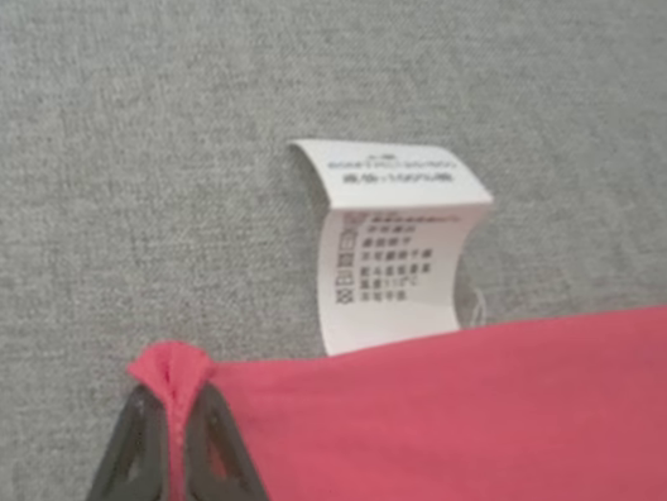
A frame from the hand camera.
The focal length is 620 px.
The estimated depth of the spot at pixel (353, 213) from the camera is 10.9 centimetres.
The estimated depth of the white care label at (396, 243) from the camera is 11.4 centimetres.
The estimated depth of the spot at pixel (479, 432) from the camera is 10.9 centimetres.
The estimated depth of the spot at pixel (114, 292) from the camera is 10.0 centimetres.
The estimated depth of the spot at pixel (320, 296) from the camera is 11.2 centimetres.
